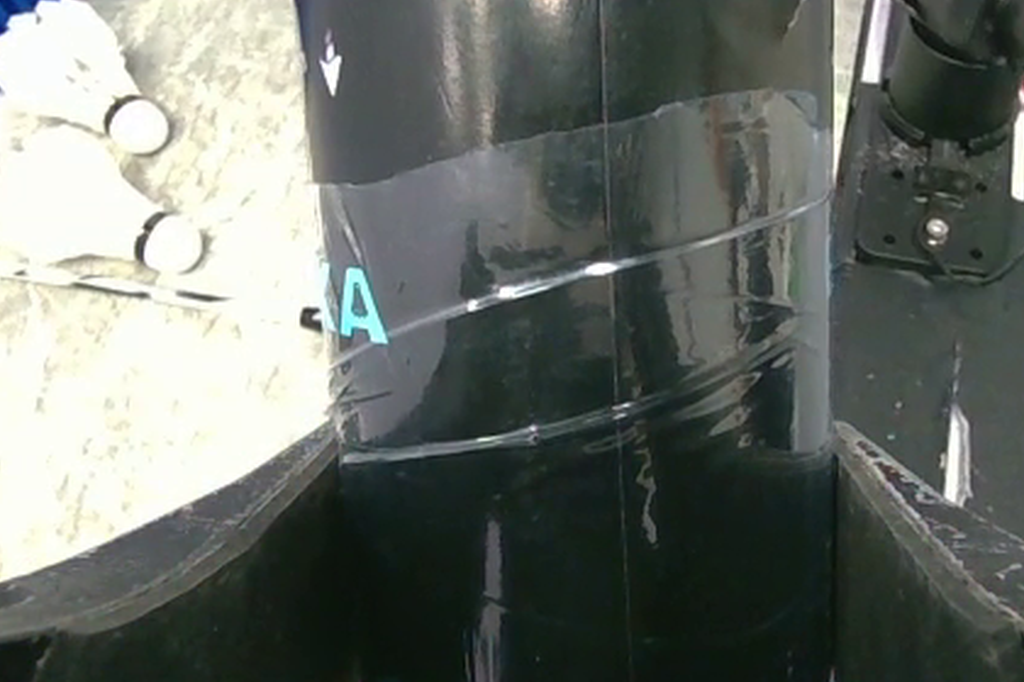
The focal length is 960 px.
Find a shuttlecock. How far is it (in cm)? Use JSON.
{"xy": [62, 198], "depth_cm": 43.7}
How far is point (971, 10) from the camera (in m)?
0.377
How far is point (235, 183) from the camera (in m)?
0.495
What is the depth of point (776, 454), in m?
0.107
